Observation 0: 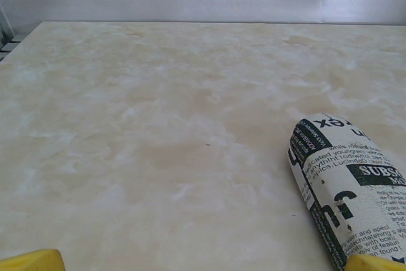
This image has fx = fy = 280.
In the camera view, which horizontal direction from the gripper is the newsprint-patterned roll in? right
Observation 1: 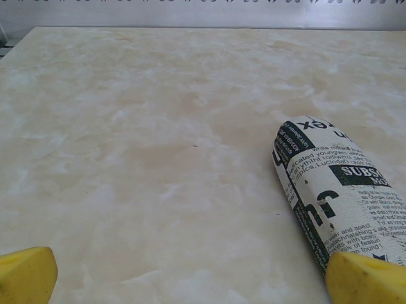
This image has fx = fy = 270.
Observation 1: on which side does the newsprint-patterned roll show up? right
